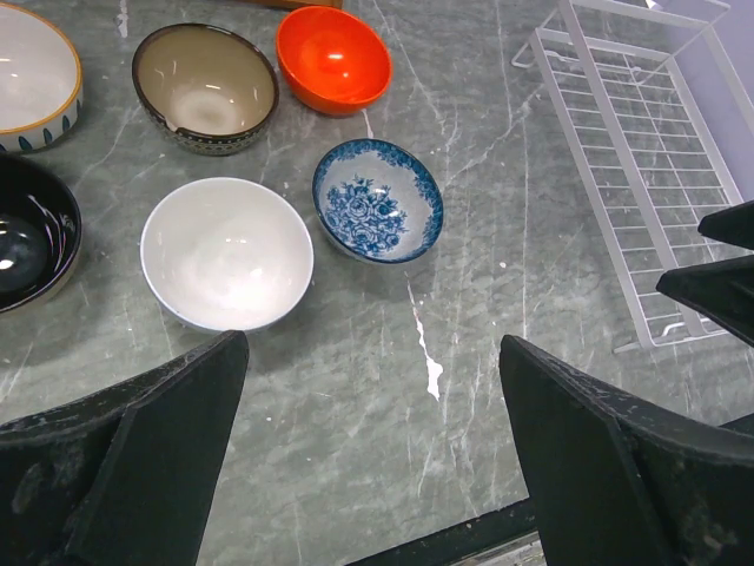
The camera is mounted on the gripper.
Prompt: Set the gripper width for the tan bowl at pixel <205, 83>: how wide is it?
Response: I'd say 5 inches.

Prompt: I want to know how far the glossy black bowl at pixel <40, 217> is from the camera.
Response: It's about 13 inches away.

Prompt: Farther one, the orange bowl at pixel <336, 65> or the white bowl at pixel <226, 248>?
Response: It would be the orange bowl.

